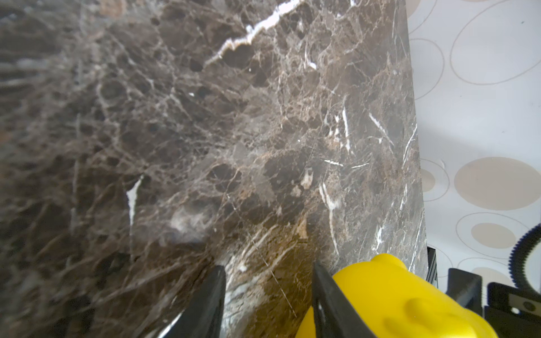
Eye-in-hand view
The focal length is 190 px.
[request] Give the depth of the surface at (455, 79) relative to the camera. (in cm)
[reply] Roughly 32.7 cm.
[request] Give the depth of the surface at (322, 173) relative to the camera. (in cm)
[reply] Roughly 16.0 cm.
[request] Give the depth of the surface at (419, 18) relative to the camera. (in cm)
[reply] Roughly 32.6 cm.
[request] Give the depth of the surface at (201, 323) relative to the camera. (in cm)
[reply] Roughly 6.4 cm.
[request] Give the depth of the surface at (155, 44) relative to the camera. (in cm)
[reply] Roughly 8.0 cm.
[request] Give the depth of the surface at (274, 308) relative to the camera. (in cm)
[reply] Roughly 12.8 cm.
